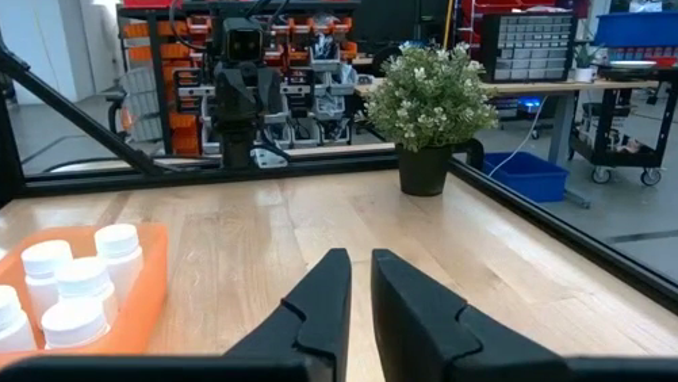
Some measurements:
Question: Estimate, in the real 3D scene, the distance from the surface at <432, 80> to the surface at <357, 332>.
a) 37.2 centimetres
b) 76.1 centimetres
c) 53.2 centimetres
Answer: a

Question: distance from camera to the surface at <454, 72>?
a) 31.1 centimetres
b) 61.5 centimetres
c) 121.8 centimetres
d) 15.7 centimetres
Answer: b

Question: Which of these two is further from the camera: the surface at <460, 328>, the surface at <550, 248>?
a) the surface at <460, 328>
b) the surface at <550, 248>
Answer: b

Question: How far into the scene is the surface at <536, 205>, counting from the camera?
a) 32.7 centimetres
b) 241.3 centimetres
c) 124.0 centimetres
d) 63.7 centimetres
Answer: d

